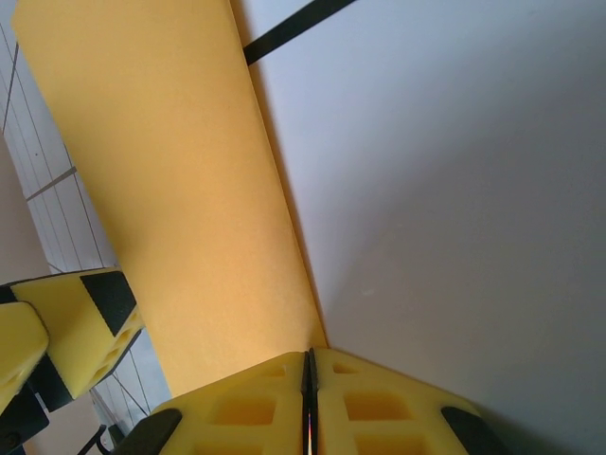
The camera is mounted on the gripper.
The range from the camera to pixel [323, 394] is 6.8 cm.
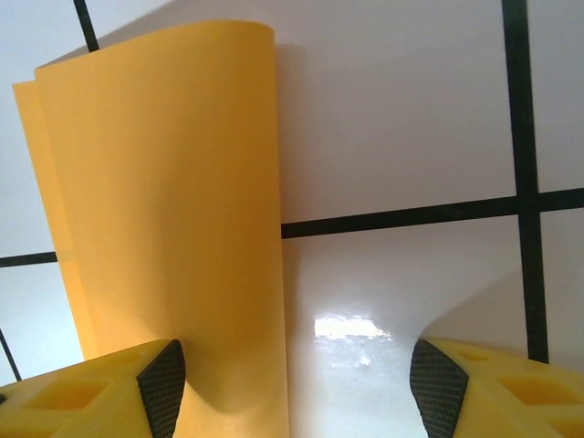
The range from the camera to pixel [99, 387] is 7.0 cm.
